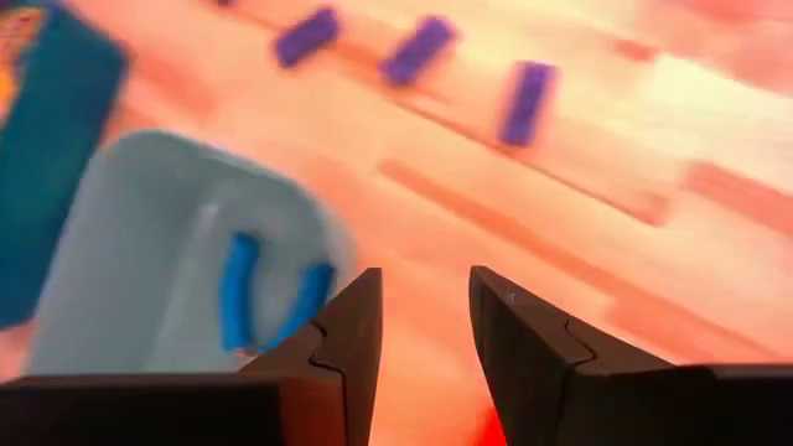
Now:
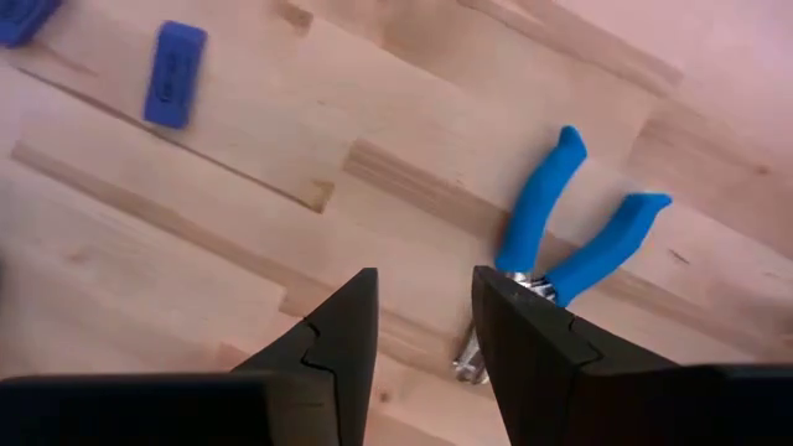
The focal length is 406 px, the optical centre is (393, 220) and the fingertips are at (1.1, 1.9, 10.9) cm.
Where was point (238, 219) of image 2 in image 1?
[570, 229]
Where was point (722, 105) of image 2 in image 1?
out of view
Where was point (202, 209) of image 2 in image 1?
[538, 219]
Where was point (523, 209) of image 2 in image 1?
out of view
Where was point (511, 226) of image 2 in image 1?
out of view
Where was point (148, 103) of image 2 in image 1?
[500, 126]
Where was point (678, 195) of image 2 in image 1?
out of view
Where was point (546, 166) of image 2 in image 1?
out of view
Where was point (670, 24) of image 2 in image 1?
out of view
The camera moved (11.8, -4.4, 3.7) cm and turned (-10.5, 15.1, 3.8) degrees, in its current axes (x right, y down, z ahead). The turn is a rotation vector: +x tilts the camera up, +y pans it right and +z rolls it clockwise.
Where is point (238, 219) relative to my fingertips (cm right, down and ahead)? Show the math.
Same point in image 1: (570, 229)
Lens distortion: small
With the camera's turn undone = (570, 229) rotated by (10.5, -15.1, -3.8) degrees = (453, 148)
Shift in x = 453 - 238 = 215 px
Pixels from centre = 453 - 393 = 60 px
Depth = (focal length * move right - pixels from centre * move ahead) / shift = (406 * 11.8 - 60 * 3.7) / 215 = (4790.8 - 222) / 215 = 4568.8 / 215 = 21.3 cm
Right of the camera = (x - centre x) * depth / focal length = (238 - 393) * 21.3 / 406 = -8.1 cm
Down from the camera = (y - centre y) * depth / focal length = (219 - 220) * 21.3 / 406 = -0.1 cm
Offset = (right, down, depth) - fingertips = (-8.1, -0.1, 21.3) - (1.1, 1.9, 10.9) = (-9.2, -2.0, 10.4) cm
Between the fingers? no
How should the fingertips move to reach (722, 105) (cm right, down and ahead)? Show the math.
Same point in image 1: out of view, so can't triangulate
Depth by eye: about 20.0 cm
Right of the camera: about 16.5 cm
Down from the camera: about -5.7 cm
Offset = (right, down, depth) - fingertips = (16.5, -5.7, 20.0) - (1.1, 1.9, 10.9) = (15.4, -7.6, 9.1) cm
Between the fingers? no
